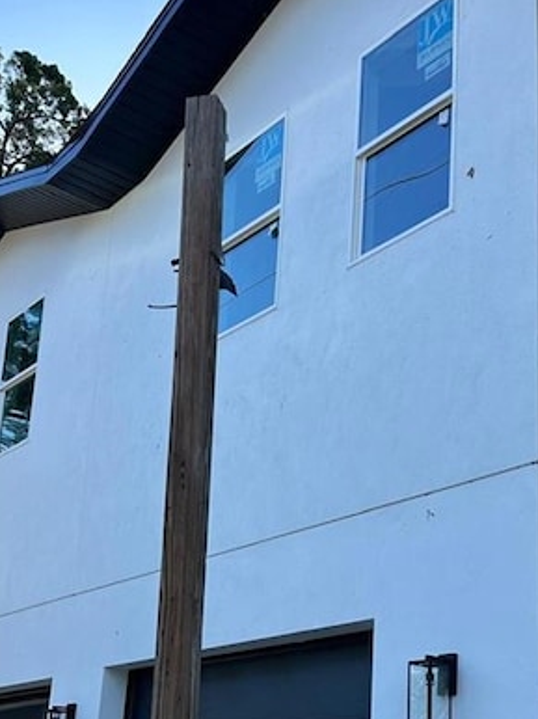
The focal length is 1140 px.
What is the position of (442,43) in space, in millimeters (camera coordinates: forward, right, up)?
(6134, 903, 1612)

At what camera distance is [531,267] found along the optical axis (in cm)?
498

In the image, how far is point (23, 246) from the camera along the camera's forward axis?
34.6 ft

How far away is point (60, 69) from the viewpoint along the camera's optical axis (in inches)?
782

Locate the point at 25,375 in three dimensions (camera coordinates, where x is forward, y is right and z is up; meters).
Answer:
(9.87, -2.06, -0.15)

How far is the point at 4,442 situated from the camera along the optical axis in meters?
9.95

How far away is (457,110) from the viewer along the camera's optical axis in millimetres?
5799

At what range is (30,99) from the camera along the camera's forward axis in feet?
64.9

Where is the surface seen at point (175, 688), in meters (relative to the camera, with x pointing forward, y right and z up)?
(2.45, -0.21, -0.72)

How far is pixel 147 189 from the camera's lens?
28.6 ft

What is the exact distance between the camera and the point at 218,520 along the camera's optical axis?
6465mm

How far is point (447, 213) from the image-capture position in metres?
5.58
